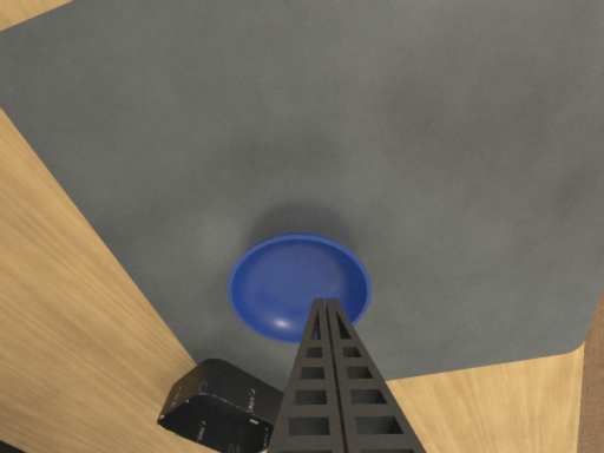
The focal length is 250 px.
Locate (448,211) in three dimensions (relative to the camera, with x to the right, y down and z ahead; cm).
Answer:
(10.2, -1.0, 17.5)

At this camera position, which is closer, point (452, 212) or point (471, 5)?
point (471, 5)

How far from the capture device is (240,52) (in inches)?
5.23

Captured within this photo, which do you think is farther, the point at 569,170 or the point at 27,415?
the point at 27,415

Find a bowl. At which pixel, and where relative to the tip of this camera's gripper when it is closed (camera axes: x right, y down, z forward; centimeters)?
(293, 283), offset (-1.6, 1.3, 10.2)

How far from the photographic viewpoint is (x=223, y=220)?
7.07 inches

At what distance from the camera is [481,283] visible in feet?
0.673

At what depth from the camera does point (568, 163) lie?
159 millimetres

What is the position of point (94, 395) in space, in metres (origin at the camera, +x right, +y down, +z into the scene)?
(-0.237, 0.194, 0.290)

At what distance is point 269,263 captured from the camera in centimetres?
19.2

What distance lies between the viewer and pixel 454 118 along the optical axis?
0.147m

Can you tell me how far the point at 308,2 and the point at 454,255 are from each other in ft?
0.610

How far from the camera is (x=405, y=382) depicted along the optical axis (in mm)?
273

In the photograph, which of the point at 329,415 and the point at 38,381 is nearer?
the point at 329,415

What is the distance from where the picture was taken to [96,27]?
0.128m

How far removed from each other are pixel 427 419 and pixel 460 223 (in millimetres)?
273

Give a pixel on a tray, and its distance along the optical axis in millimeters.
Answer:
[218,415], 299 millimeters

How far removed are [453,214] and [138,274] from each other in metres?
0.242

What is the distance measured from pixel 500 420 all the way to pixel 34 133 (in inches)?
20.56
